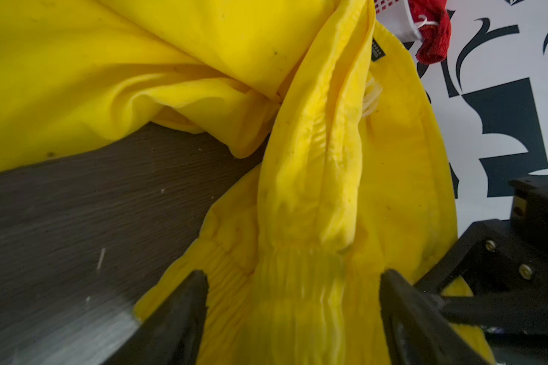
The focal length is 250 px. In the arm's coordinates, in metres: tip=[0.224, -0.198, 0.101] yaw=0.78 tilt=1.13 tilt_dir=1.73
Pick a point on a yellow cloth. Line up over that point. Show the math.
Yellow cloth: at (92, 34)
Going straight down, the gripper lands at: (171, 274)
Gap right in the image ≈ -0.070 m
Gap up in the image ≈ 0.096 m
Image right, in the arm's axes = (cos(yaw), sin(yaw)) = (cos(0.78), sin(0.78)) = (0.711, 0.703)
Image up, in the arm's axes = (-sin(yaw), cos(yaw)) = (-0.703, 0.711)
Move = gap right × image right + gap up × image up = -0.070 × (0.711, 0.703) + 0.096 × (-0.703, 0.711) = (-0.117, 0.019) m
New position = tip + move = (0.224, -0.198) + (-0.117, 0.019) = (0.107, -0.179) m
Length of the move = √((-0.117)² + 0.019²) = 0.119 m
Lined up already (within 0.02 m)? 0.119 ≥ 0.02, so no
